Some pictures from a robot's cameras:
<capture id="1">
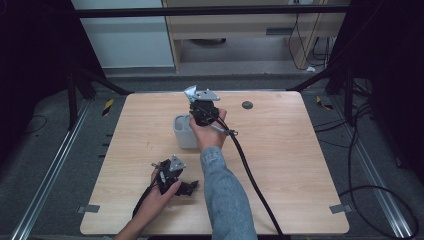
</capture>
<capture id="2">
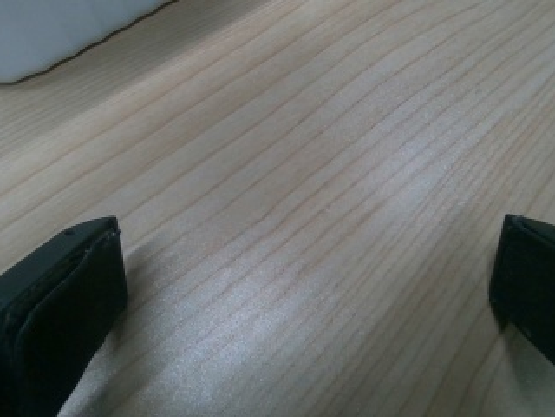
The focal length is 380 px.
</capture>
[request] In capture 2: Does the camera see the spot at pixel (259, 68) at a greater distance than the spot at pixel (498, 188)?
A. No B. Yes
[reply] B.
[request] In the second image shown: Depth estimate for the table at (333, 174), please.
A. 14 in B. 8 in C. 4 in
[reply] C.
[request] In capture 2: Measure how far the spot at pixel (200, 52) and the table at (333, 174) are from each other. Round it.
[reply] 3 in.
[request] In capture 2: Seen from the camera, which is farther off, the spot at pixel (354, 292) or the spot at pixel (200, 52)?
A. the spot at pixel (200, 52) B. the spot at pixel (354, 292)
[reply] A.
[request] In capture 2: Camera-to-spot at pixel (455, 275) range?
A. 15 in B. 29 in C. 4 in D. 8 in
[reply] C.
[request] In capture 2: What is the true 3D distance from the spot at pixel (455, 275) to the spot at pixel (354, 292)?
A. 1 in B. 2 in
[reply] A.
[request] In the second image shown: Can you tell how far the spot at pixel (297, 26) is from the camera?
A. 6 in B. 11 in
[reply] A.
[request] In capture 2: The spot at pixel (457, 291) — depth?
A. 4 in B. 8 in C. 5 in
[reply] A.
